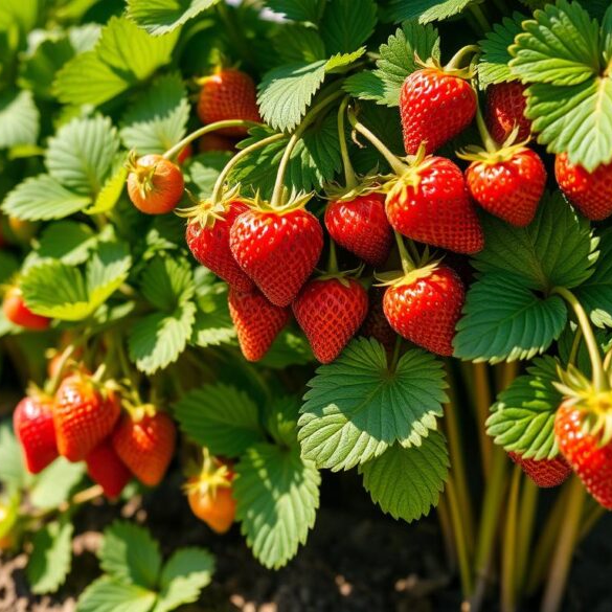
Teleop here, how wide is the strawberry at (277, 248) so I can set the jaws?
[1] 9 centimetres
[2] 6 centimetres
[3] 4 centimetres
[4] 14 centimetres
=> 3
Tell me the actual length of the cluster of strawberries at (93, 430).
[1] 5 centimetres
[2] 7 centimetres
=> 2
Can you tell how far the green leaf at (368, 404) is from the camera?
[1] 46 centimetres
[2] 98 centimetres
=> 1
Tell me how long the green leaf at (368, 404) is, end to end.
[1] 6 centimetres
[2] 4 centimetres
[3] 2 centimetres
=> 1
